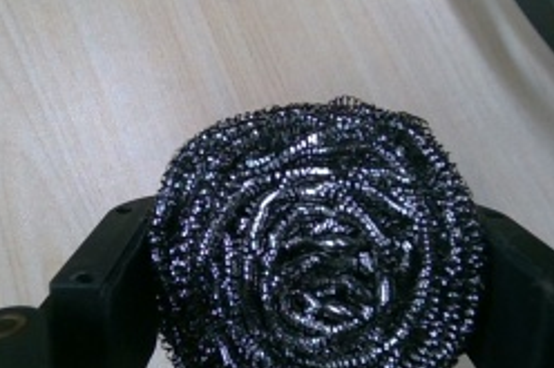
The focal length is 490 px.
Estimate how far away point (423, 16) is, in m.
0.15
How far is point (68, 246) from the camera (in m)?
0.16
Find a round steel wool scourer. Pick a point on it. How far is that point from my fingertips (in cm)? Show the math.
Where the fingertips would meet: at (292, 222), depth: about 11.2 cm
Round steel wool scourer: at (316, 230), depth: about 6.3 cm
Forward = object depth - fingertip depth = 6.3 - 11.2 = -4.9 cm
Right of the fingertips: about -0.1 cm
Down from the fingertips: about -0.2 cm
Distance = sqrt(forward^2 + right^2 + down^2) = sqrt((-4.9)^2 + (-0.1)^2 + (-0.2)^2) = 4.9 cm
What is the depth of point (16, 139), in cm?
16.5
